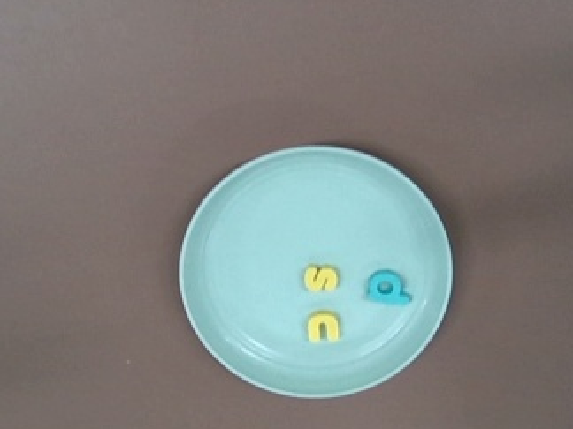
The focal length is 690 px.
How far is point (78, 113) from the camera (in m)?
0.493
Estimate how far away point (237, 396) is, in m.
0.566
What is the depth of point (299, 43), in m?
0.466
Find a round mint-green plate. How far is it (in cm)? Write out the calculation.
Location: (297, 207)
Edge pixels: (181, 271), (451, 271)
Size in pixels = 451 - 181 = 270 px
True size ~ 19.6 cm
Depth = focal length * true size / size in pixels = 690 * 19.6 / 270 = 50.1 cm
